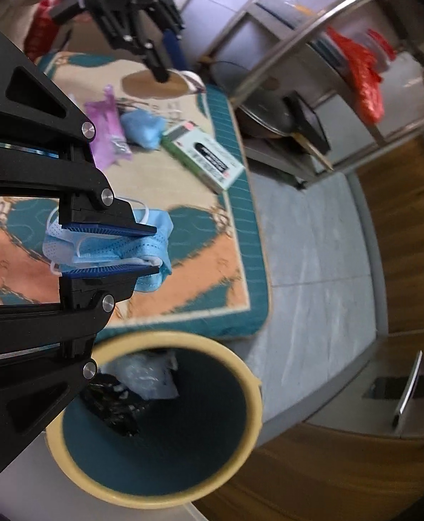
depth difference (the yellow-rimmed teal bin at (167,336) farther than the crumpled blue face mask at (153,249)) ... 3.1 in
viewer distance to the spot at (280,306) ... 26.5 in
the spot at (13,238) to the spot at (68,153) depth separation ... 4.0 in
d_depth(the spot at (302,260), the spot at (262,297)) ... 18.6 in
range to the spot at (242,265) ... 12.2 in
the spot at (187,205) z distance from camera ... 11.5 in
